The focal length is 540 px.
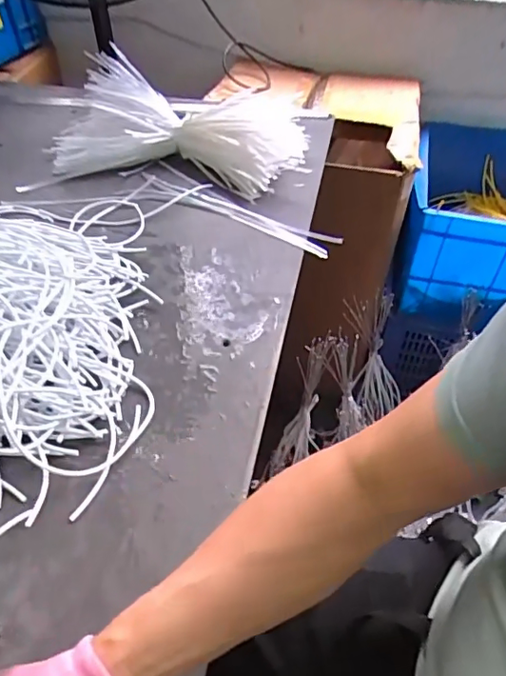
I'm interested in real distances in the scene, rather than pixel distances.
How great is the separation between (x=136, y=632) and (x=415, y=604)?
0.240 metres

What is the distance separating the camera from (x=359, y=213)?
996mm

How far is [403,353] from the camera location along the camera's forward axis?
4.651 feet

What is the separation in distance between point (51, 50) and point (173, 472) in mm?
1347

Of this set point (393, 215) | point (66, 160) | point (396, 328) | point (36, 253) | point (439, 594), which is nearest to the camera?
point (439, 594)

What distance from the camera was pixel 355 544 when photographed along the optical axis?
376mm

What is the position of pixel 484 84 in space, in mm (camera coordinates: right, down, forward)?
(543, -594, 1255)

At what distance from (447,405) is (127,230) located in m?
0.620

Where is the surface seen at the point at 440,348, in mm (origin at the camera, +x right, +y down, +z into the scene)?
(471, 27, 1343)

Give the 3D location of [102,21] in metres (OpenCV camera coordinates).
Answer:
(-0.321, -0.674, 1.140)

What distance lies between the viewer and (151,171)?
0.920m

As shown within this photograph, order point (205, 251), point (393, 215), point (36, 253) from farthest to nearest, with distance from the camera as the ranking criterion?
point (393, 215) → point (205, 251) → point (36, 253)

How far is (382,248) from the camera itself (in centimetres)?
112.8

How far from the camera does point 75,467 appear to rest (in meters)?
0.540

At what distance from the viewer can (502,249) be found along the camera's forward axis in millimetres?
1122

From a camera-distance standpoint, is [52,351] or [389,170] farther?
[389,170]

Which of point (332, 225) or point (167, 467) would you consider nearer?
point (167, 467)

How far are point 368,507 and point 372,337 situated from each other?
0.892 meters

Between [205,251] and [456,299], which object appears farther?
[456,299]

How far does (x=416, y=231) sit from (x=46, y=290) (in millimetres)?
850

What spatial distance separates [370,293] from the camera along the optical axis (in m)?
1.200

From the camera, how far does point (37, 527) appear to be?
0.482 metres

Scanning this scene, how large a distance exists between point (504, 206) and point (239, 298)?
0.999 meters
